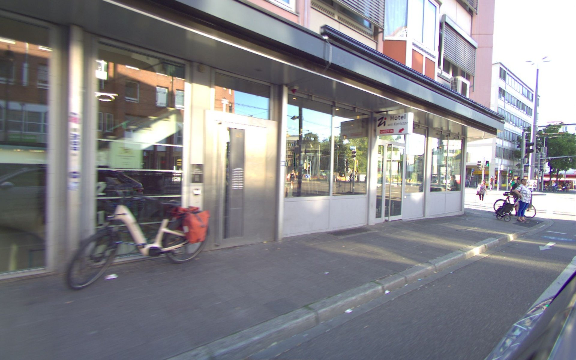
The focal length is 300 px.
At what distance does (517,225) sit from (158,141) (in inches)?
436

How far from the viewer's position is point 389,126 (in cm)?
766

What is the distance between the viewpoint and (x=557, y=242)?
7.38 m

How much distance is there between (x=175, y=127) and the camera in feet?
15.9

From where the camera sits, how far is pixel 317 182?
29.5ft

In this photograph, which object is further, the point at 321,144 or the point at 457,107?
the point at 321,144

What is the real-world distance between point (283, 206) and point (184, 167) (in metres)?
2.21

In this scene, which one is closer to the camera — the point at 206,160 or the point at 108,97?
the point at 206,160

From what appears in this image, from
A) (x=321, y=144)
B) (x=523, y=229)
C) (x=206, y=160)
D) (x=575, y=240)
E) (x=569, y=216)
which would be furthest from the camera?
(x=321, y=144)

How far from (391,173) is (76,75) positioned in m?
7.29

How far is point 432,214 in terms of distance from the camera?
10.2 meters

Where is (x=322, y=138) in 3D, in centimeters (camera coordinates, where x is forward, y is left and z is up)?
(1557, -201, 192)

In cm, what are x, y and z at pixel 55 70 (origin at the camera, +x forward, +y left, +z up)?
(365, 280, 125)

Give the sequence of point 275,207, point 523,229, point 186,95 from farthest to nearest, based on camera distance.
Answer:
point 523,229 → point 275,207 → point 186,95

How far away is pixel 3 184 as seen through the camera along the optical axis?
194 inches

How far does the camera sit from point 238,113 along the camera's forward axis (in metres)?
5.62

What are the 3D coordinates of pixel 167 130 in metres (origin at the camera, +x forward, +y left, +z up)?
(4.78, 1.88, 0.70)

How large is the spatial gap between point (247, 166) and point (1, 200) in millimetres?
4326

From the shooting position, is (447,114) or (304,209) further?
(447,114)

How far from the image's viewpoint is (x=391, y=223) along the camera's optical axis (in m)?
8.21

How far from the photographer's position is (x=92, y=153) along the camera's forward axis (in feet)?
13.0

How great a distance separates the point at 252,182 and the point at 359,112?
14.8 ft

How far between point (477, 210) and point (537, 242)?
6588mm
